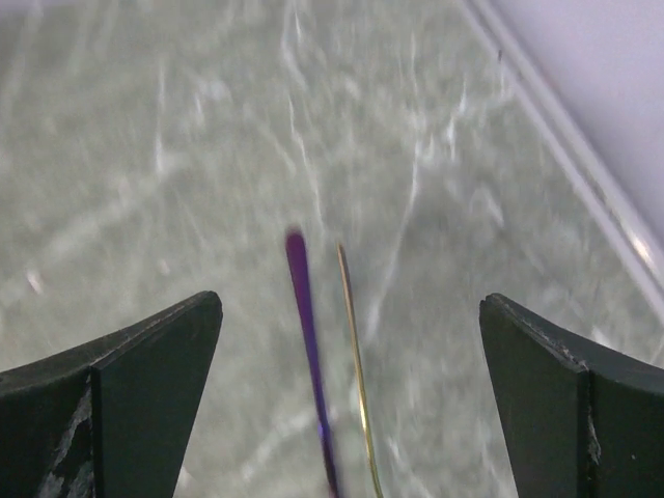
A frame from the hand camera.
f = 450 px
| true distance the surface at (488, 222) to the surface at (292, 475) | 183 millimeters |
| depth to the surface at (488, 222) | 277 millimeters |
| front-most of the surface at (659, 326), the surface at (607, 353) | The surface at (607, 353) |
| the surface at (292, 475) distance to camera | 227 millimeters |
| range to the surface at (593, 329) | 245 millimeters |
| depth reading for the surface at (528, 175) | 289 millimeters |
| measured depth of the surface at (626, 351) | 238 millimeters |
